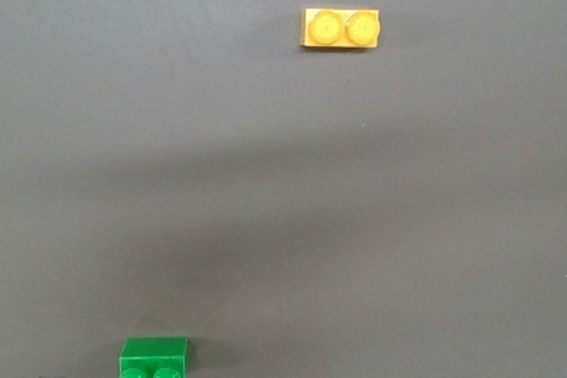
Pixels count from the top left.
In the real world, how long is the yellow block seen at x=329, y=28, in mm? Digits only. 63
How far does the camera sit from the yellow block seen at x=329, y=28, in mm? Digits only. 458
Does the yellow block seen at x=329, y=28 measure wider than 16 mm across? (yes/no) yes
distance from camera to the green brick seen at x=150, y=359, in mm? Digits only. 543
